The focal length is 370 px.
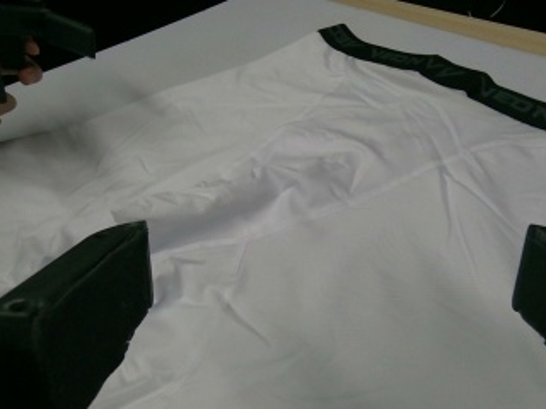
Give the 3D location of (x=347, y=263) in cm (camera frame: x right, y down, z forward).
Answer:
(4.4, 3.5, 21.8)

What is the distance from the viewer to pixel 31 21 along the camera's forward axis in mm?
301

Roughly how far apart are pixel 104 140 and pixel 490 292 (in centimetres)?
33.8

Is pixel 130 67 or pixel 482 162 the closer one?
pixel 482 162

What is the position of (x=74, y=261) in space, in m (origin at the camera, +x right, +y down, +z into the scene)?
(-0.034, 0.010, 0.065)

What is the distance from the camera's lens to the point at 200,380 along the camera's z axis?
18.7 cm

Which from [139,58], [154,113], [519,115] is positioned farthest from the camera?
[139,58]

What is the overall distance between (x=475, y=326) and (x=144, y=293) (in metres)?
0.169

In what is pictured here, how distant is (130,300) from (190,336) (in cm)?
14.2

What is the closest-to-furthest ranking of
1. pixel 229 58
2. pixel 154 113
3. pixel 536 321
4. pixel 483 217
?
pixel 536 321 < pixel 483 217 < pixel 154 113 < pixel 229 58

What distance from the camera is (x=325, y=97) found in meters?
0.344

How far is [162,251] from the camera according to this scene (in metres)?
0.240

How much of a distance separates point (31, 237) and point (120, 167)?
0.277 ft

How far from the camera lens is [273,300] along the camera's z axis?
0.689 feet

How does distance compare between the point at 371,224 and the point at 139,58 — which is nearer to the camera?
the point at 371,224

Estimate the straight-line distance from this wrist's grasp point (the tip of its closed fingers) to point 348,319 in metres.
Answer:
0.102

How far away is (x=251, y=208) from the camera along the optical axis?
251 mm

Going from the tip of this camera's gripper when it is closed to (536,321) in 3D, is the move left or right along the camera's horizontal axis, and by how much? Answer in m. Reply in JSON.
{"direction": "right", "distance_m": 0.043}

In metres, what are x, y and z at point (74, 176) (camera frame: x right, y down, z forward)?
(-0.169, -0.024, 0.325)

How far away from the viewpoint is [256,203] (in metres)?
0.253

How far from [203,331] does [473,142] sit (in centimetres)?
22.9

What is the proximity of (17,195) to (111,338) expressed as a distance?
31.2 cm

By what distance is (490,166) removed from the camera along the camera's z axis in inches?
9.80

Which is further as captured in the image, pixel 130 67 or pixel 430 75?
pixel 130 67

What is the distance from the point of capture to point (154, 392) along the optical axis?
0.613ft

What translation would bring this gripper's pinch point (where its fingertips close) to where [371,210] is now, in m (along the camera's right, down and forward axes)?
(0.050, -0.003, 0.130)

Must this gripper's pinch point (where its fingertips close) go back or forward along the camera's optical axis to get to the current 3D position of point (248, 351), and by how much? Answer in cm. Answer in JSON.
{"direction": "forward", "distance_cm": 8.1}
